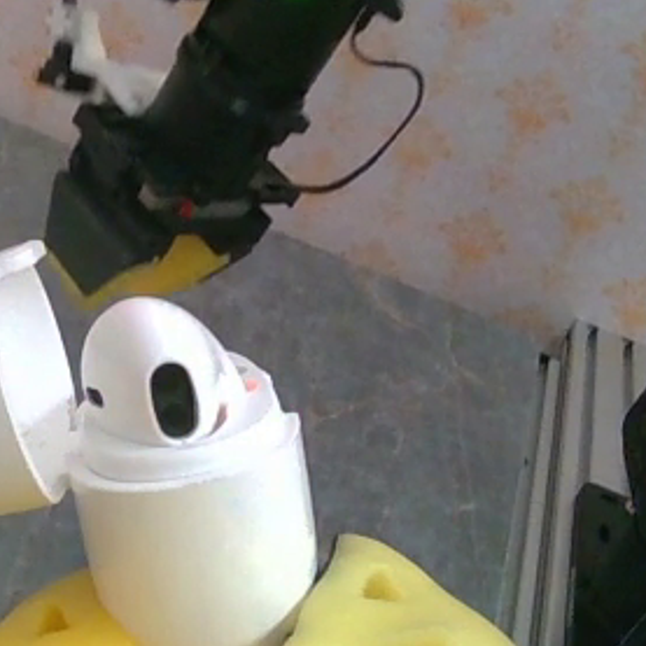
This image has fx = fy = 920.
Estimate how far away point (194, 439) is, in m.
0.080
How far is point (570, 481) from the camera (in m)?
0.591
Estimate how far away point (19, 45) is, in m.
0.855
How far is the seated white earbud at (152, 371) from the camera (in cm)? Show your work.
Actual size: about 1.4 cm
Endpoints: (82, 371), (236, 371)
Apparent size = 236 - 82 = 154 px
Distance from the camera = focal length * actual size / apparent size = 920 * 1.4 / 154 = 8.4 cm
